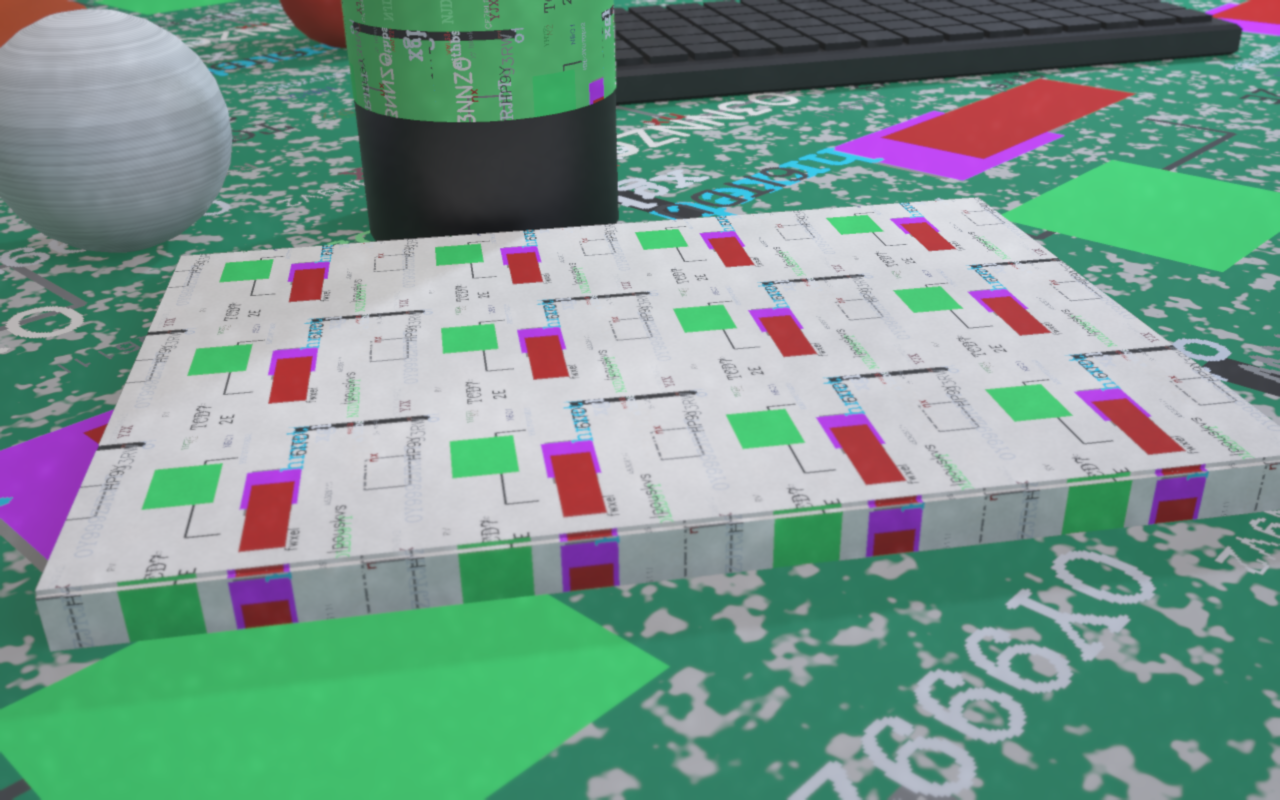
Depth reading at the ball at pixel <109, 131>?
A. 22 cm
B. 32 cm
B

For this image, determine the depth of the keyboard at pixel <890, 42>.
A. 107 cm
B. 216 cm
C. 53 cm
C

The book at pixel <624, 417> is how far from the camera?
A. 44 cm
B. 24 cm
B

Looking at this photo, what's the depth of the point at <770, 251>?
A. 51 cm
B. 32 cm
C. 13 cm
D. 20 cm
B

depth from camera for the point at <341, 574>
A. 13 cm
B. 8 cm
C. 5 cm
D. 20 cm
D

